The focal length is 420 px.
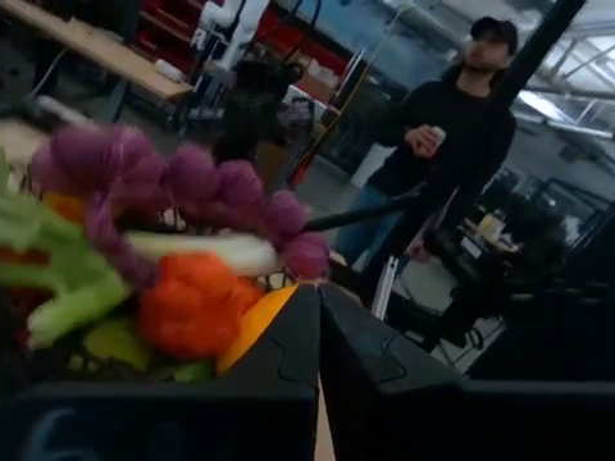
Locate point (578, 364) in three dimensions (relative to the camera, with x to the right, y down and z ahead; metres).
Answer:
(1.516, 0.753, 2.401)

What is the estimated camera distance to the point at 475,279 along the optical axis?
0.920m

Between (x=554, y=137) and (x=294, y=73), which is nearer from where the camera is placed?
(x=294, y=73)

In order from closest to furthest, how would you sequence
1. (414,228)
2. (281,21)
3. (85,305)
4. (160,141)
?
(85,305) < (414,228) < (160,141) < (281,21)

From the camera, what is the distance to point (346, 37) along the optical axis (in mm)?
5093

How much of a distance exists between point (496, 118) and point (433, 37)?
5.112 metres

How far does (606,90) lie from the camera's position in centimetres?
484.5

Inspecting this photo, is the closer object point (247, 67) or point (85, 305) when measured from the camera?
point (85, 305)

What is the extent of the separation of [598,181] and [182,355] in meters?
5.957

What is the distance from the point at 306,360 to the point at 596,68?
599.6 cm

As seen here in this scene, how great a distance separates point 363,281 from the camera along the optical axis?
34.96 inches

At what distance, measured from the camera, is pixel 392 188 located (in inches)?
62.21

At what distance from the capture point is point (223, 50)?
7.778ft

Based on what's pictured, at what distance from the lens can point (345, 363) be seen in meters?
0.075

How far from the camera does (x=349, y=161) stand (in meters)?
5.417

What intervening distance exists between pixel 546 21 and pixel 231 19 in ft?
6.528

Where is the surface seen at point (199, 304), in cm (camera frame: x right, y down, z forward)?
(-7.1, 4.8, 26.5)

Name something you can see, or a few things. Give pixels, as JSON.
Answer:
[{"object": "person", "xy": [445, 142]}]
